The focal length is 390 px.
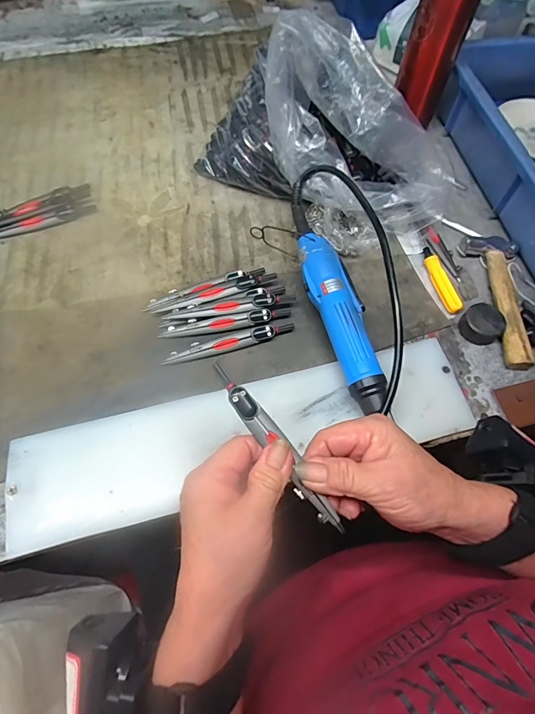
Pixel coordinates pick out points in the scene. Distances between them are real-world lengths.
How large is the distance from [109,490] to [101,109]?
49.8 centimetres

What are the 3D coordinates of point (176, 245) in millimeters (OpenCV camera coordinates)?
(-102, -125, 440)

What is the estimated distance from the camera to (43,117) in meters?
0.517

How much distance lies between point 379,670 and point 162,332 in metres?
0.310

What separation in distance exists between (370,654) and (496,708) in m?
0.075

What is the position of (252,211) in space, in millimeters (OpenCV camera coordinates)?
(-18, -173, 467)

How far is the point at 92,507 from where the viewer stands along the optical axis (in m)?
0.315

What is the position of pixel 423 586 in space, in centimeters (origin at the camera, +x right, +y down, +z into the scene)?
(10.8, 15.9, 27.1)

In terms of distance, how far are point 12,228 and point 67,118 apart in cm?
19.1

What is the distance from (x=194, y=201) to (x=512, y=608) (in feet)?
1.542

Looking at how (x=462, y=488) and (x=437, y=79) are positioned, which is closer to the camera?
(x=462, y=488)

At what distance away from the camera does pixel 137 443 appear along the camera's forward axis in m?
0.341

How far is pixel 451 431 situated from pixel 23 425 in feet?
1.261

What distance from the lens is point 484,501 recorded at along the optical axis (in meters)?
0.245

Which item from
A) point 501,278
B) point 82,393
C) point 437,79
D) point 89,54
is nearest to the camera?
point 82,393

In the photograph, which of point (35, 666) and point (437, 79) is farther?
point (437, 79)

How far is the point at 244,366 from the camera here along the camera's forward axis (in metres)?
0.378

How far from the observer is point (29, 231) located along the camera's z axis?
0.438m

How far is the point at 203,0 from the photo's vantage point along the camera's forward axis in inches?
25.18

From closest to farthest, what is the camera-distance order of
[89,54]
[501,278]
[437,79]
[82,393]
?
[82,393], [501,278], [437,79], [89,54]

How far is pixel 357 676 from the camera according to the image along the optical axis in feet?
0.738

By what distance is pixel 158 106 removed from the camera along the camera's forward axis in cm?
53.5

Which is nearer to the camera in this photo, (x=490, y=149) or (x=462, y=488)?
(x=462, y=488)
